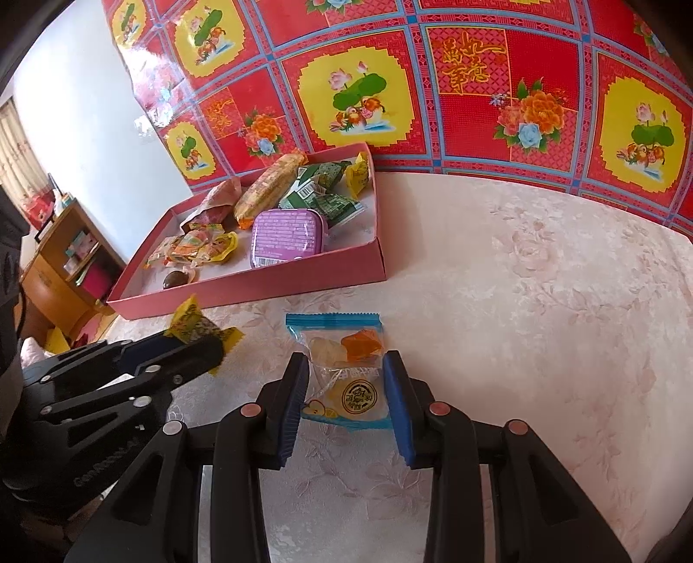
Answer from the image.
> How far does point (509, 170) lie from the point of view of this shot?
Roughly 201 mm.
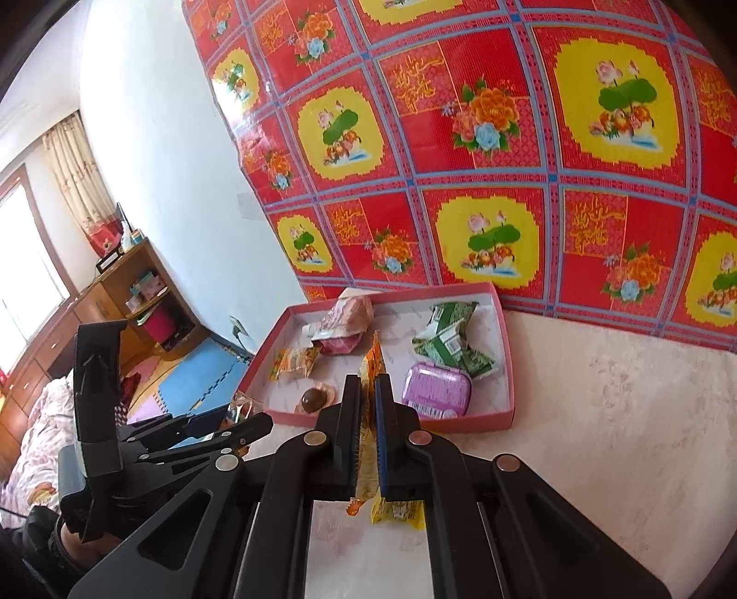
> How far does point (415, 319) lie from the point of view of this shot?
Roughly 340 mm.
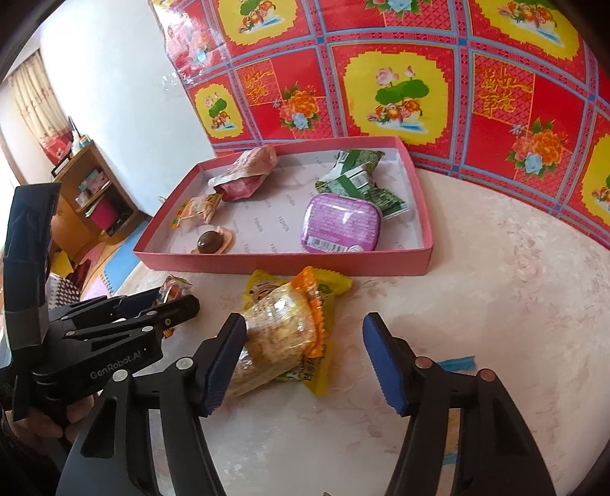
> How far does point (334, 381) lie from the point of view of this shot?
Roughly 127 mm.
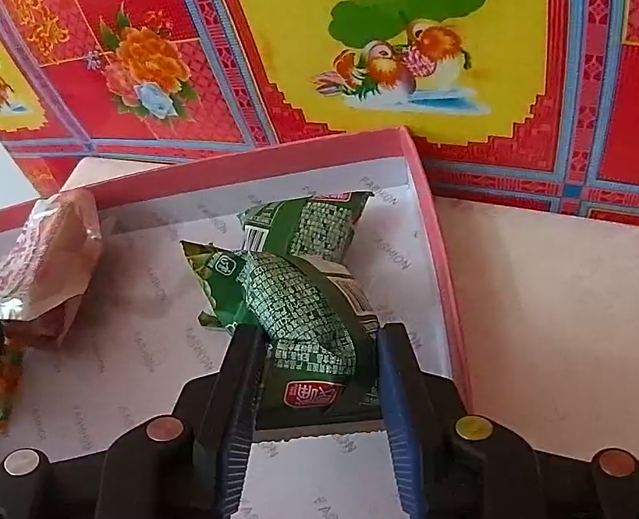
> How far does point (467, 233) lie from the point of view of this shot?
Roughly 193 mm.
